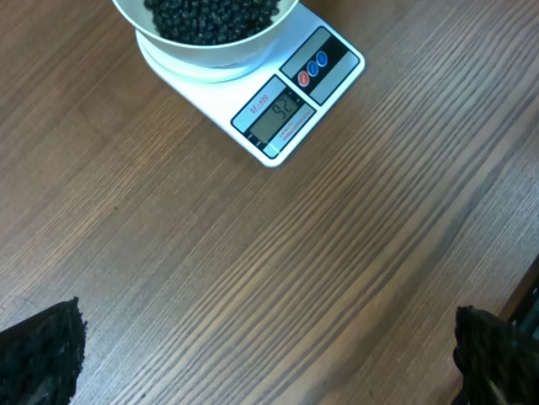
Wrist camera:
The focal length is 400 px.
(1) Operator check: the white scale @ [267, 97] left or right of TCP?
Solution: Left.
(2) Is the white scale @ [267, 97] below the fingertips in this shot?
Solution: No.
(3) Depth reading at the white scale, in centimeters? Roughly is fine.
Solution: About 38 cm.
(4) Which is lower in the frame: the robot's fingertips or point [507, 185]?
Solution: The robot's fingertips.
